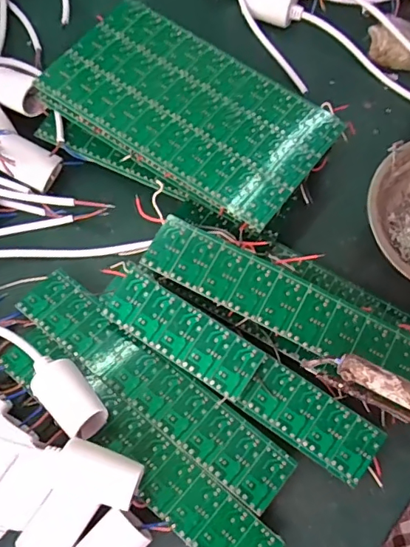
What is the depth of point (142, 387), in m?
0.311
